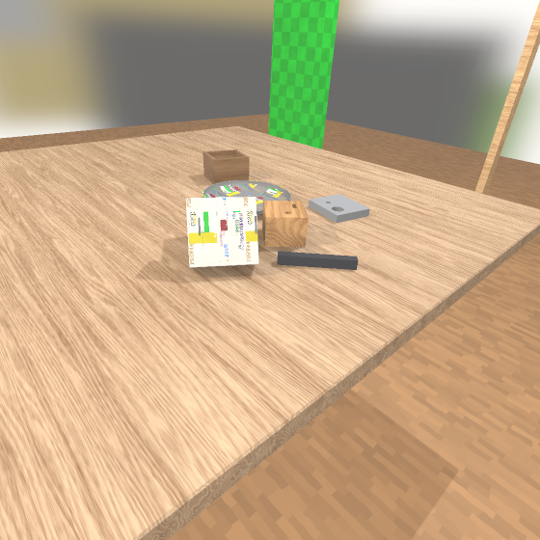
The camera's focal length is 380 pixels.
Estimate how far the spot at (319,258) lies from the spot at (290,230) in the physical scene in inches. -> 2.8
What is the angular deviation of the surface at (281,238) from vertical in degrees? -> 0
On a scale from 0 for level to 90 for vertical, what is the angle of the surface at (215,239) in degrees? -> 61
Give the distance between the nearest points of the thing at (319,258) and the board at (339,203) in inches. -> 5.8
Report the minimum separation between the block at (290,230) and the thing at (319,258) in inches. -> 1.6
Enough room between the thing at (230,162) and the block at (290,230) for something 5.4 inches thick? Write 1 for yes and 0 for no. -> 1
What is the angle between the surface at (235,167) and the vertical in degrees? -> 0
